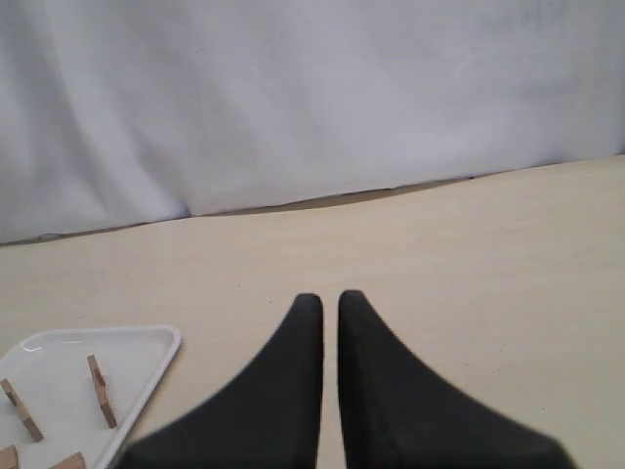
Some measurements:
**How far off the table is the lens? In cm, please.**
29.1

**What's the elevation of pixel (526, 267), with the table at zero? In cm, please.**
0.0

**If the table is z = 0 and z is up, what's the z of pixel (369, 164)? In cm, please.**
5.1

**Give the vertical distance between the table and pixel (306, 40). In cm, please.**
23.2

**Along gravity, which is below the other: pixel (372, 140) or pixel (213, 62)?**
pixel (372, 140)

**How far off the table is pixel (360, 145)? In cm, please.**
8.3

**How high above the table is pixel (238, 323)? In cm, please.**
0.0

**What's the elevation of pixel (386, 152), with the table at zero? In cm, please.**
6.5

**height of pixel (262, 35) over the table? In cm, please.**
24.7

